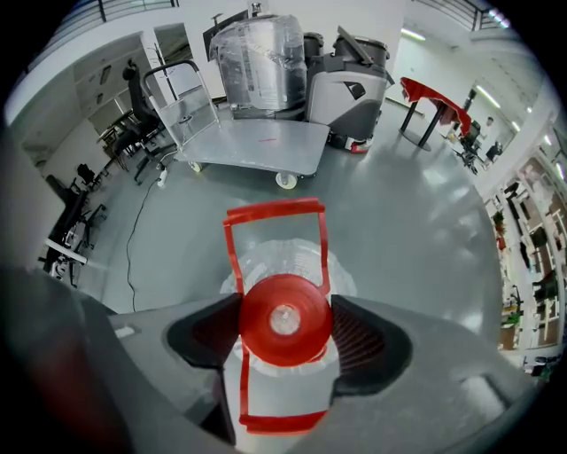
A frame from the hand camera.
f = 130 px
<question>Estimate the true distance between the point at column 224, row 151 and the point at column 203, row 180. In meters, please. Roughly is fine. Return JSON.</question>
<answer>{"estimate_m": 0.31}</answer>
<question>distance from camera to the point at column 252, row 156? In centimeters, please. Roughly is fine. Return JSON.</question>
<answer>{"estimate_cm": 69}</answer>
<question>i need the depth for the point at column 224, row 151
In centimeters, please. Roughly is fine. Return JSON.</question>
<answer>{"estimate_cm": 74}</answer>
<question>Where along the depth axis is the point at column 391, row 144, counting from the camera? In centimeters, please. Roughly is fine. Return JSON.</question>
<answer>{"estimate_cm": 110}</answer>
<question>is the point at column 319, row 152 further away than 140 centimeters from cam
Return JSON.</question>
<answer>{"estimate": false}</answer>
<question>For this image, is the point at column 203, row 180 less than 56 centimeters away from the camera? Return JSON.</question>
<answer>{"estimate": false}</answer>
